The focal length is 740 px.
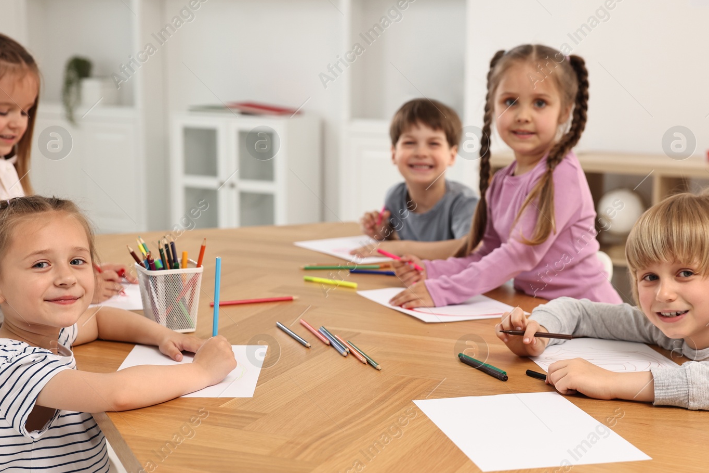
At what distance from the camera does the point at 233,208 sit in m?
4.39

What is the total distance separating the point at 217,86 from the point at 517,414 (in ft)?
13.7

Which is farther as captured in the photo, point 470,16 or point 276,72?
point 276,72

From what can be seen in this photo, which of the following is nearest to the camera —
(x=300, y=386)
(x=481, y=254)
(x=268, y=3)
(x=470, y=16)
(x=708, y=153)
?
(x=300, y=386)

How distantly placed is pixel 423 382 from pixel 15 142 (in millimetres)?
1167

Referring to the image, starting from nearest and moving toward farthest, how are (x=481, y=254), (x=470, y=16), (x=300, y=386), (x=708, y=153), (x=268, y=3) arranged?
(x=300, y=386) → (x=481, y=254) → (x=708, y=153) → (x=470, y=16) → (x=268, y=3)

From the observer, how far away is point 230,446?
0.84 metres

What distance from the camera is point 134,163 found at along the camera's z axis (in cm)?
476

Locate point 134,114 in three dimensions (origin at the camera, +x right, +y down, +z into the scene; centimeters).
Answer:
(-140, -78, 472)

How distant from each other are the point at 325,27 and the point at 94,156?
175cm

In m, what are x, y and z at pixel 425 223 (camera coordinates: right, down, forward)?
(0.21, -0.04, 2.17)

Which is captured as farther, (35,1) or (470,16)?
(35,1)

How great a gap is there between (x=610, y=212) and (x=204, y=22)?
9.52ft

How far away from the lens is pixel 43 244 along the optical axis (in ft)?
3.43

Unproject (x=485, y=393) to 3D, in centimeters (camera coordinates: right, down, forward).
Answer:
(18, 21, 100)

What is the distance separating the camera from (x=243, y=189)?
4337 mm

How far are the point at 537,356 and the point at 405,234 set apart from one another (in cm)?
112

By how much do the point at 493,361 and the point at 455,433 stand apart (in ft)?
0.89

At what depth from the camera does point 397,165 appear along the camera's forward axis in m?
2.16

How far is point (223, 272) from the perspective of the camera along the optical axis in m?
1.67

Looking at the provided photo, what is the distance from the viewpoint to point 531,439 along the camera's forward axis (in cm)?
85

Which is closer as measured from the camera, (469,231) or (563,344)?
(563,344)

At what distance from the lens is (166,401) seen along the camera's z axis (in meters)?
0.97
